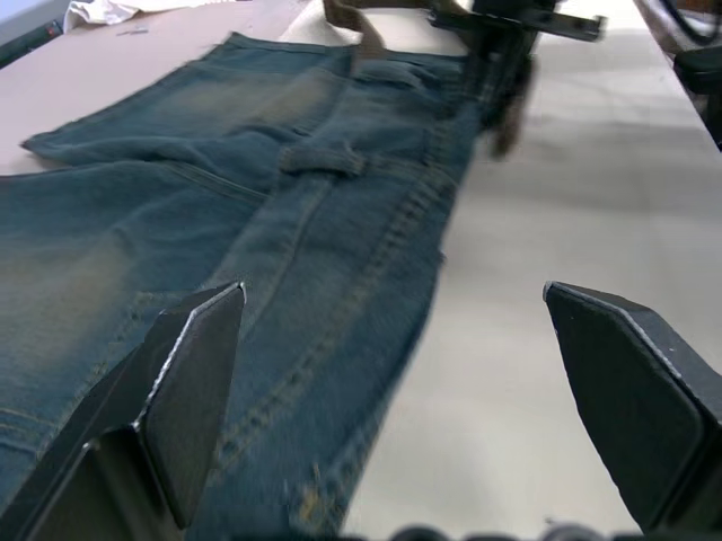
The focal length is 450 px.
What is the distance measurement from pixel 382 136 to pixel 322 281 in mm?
128

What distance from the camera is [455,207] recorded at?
0.875 ft

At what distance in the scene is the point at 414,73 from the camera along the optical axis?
36.5 centimetres

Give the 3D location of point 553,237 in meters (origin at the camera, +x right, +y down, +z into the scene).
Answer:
(0.104, -0.019, 0.240)

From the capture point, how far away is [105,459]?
0.183 feet

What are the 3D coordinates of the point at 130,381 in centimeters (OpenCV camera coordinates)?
(-3.3, 1.6, 6.4)

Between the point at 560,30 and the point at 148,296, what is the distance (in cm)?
28.1

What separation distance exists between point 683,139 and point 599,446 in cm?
28.8

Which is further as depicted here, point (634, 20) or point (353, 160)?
point (634, 20)

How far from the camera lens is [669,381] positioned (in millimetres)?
63

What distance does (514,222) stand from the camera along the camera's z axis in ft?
0.826

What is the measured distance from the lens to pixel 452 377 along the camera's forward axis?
19.1 cm

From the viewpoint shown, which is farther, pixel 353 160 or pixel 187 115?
pixel 187 115

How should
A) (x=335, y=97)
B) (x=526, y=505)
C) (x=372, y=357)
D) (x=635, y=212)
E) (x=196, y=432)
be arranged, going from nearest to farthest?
(x=196, y=432), (x=526, y=505), (x=372, y=357), (x=635, y=212), (x=335, y=97)

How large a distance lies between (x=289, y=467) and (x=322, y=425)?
0.019m

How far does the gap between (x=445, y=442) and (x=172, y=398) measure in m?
0.130

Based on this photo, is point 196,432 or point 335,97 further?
point 335,97

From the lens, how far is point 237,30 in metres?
0.546

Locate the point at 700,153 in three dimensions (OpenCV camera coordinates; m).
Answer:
(0.209, -0.073, 0.272)

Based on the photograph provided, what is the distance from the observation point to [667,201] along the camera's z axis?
9.77 inches

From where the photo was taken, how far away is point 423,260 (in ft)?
0.761

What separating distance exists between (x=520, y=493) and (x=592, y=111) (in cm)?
28.1

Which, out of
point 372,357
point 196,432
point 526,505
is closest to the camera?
point 196,432
